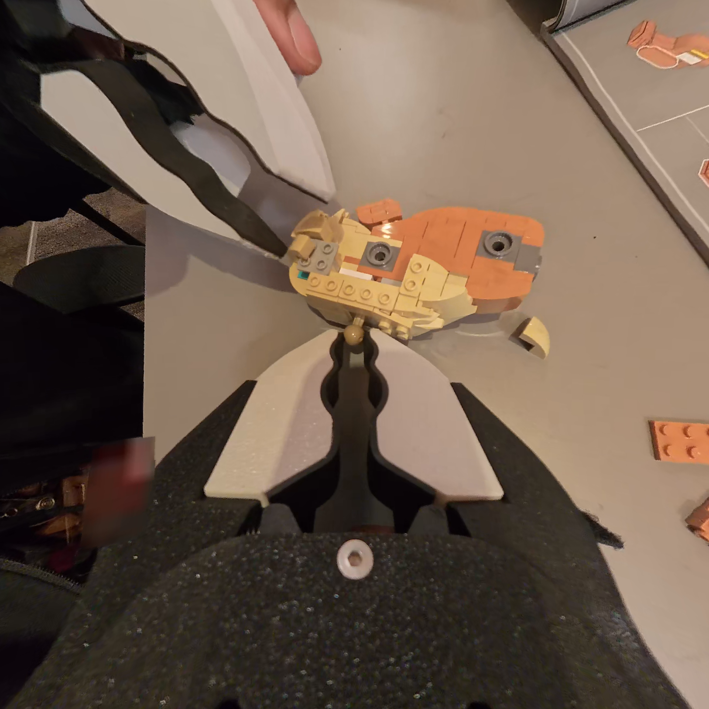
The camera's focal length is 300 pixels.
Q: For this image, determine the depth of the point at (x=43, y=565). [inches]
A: 7.7 inches.
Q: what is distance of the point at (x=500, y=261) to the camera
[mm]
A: 125 millimetres.
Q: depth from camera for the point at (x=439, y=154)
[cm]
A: 18.9 centimetres.
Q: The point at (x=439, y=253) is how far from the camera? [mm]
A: 131 millimetres.
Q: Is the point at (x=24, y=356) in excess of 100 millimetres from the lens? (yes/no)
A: Yes.
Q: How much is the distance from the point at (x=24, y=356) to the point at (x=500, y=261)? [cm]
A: 31.3 centimetres.
